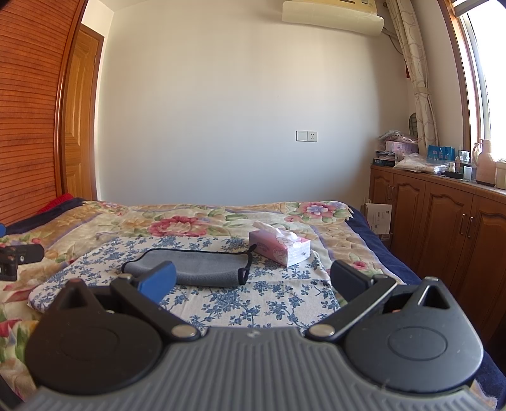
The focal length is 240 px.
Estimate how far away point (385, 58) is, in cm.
160.8
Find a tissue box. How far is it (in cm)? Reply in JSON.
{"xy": [288, 253], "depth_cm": 57.4}
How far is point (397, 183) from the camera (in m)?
1.440
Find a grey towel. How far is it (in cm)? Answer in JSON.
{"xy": [188, 266], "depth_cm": 55.8}
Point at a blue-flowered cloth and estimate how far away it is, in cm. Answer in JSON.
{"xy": [278, 296], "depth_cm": 45.3}
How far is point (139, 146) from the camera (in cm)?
188.2
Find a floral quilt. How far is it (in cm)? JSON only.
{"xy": [95, 223], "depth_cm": 87.7}
